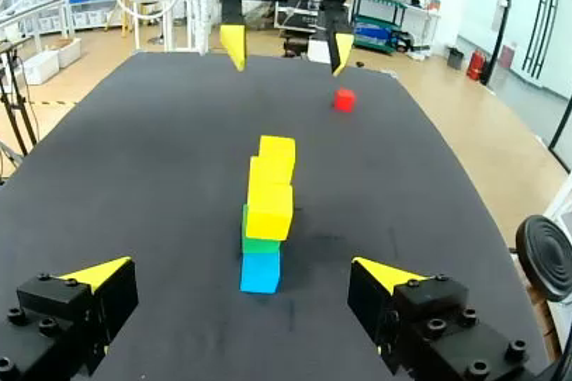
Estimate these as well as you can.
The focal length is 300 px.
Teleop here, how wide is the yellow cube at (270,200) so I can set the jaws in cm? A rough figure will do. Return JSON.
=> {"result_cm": 3}
